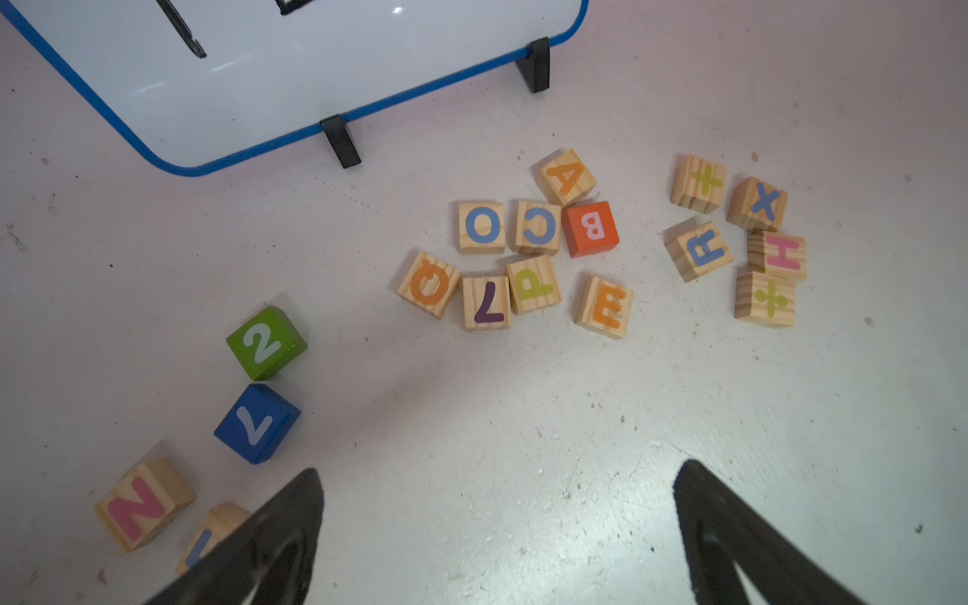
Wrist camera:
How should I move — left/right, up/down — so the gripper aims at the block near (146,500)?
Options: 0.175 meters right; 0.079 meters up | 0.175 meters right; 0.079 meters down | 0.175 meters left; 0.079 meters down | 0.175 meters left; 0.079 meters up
0.175 meters left; 0.079 meters down
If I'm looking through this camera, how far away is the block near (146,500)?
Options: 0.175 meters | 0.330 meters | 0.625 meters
0.175 meters
